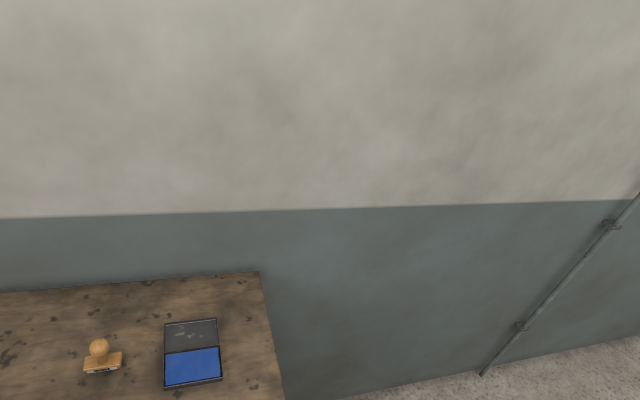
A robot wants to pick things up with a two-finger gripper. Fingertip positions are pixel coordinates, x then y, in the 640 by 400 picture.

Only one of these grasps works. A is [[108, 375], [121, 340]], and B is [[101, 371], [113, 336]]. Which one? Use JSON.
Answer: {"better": "B", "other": "slips"}

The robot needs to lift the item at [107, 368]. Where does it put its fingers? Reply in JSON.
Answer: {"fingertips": [[85, 353], [115, 347]]}

